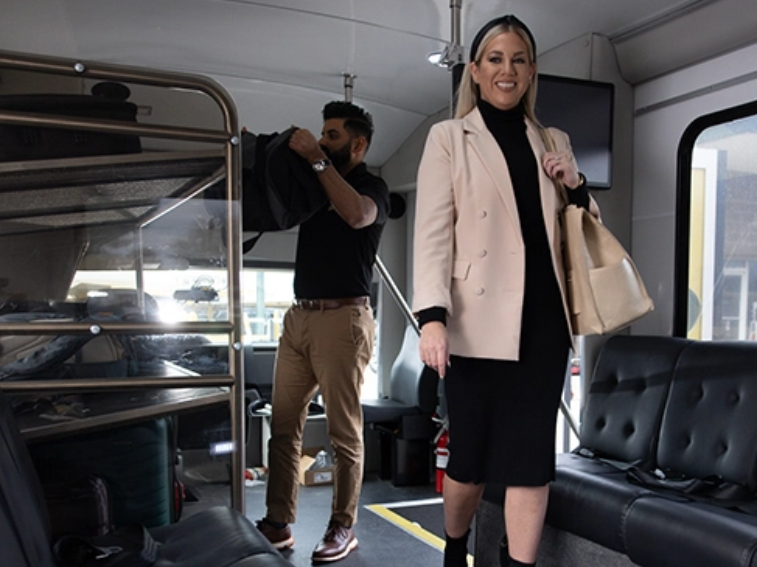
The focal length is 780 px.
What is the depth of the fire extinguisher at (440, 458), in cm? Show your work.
Endpoints: (443, 424), (442, 494)
True size ≈ 38.7 cm
Apparent size = √((443 - 442)² + (494 - 424)²) = 70 px
Depth = focal length · true size / apparent size = 780 · 38.7 / 70 = 431.2 cm
